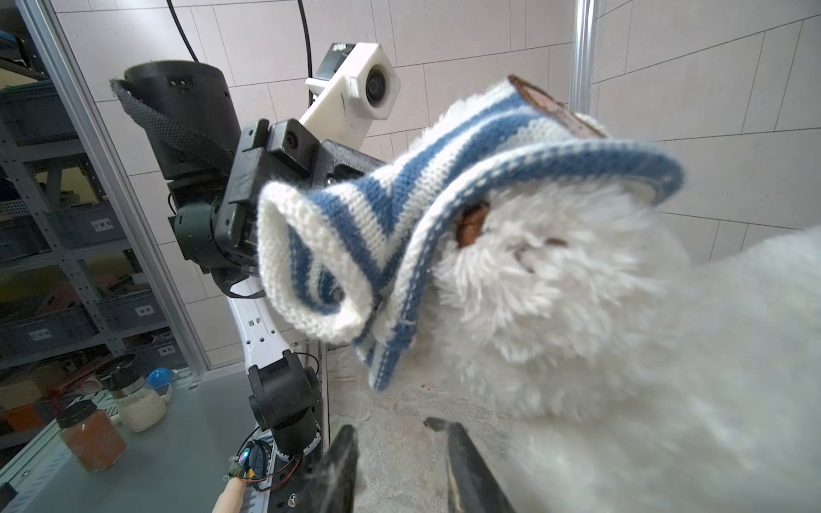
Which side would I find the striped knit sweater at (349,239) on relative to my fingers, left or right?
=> left
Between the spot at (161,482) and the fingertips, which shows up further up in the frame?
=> the fingertips
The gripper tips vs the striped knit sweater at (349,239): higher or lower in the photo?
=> lower
